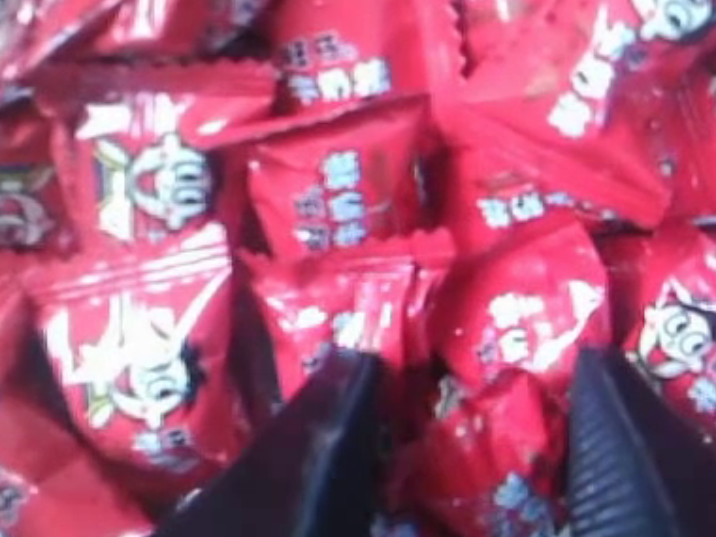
Tell the distance of the fingers tips to the red candy near (136,321). Report lengths in cm. Leave out the unit.
Answer:
4.5
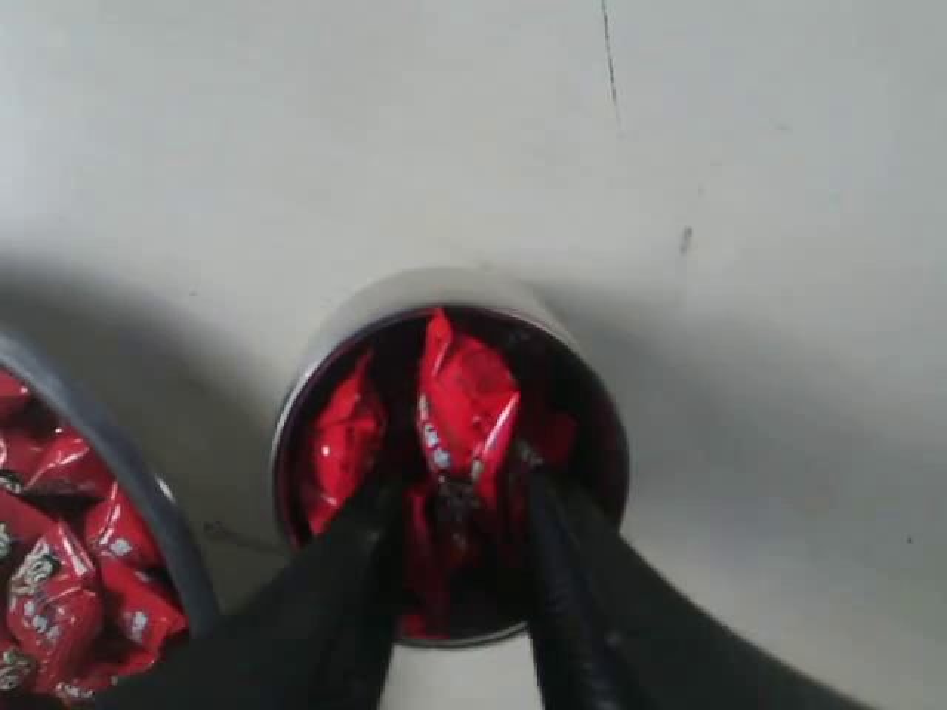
Tell the distance of the fingers tips to the red candy near (116,531). Report lengths in cm. Leave out the unit.
Answer:
12.0
